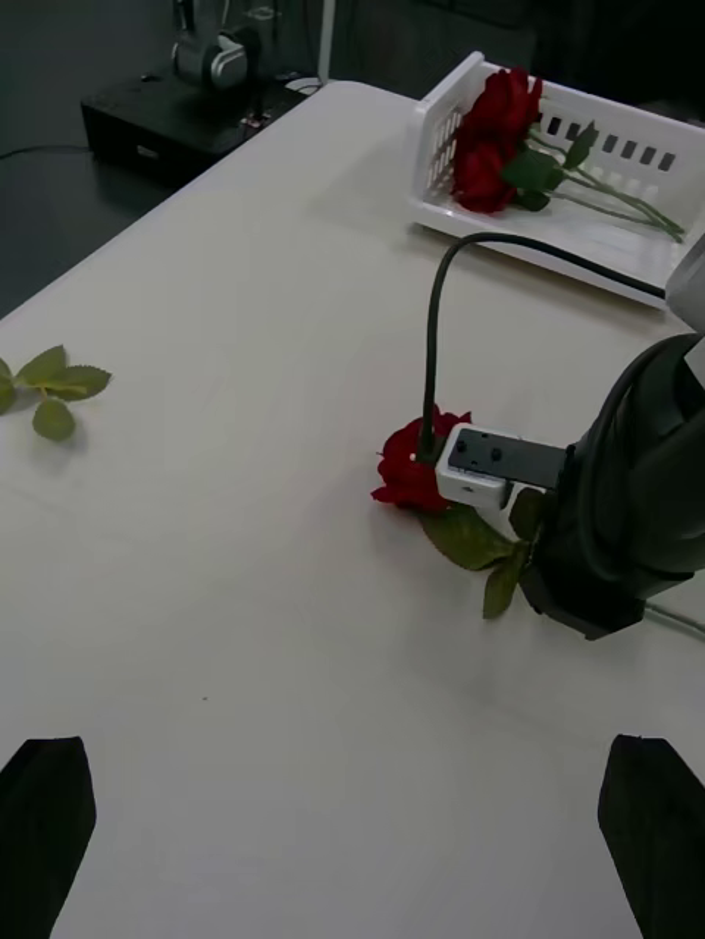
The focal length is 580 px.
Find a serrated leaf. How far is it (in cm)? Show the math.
Position in the image: (58, 421)
Edges: (35, 412), (73, 428)
Apparent span = √((73 - 35)² + (428 - 412)²) = 41 px
Actual span ≈ 3.0 cm
Depth = focal length × actual span / apparent span = 580 × 3.0 / 41 = 42.4 cm
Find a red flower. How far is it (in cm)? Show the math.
Position in the image: (495, 128)
Edges: (458, 127), (517, 146)
Apparent span = √((517 - 458)² + (146 - 127)²) = 62 px
Actual span ≈ 7.3 cm
Depth = focal length × actual span / apparent span = 580 × 7.3 / 62 = 68.3 cm
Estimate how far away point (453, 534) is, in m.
0.41
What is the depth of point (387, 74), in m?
2.97
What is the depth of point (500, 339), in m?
0.56
